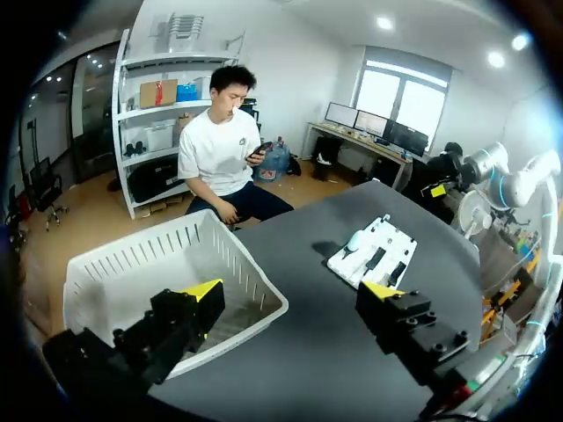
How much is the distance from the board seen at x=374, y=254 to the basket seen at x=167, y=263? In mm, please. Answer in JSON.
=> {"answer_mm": 433}
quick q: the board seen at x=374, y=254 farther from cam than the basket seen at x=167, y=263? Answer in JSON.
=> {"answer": true}
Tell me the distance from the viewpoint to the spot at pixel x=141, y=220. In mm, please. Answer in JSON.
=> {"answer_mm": 1364}
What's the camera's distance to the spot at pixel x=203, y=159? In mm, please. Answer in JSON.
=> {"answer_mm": 864}
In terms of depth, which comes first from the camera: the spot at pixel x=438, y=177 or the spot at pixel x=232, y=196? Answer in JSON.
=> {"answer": "spot at pixel x=232, y=196"}
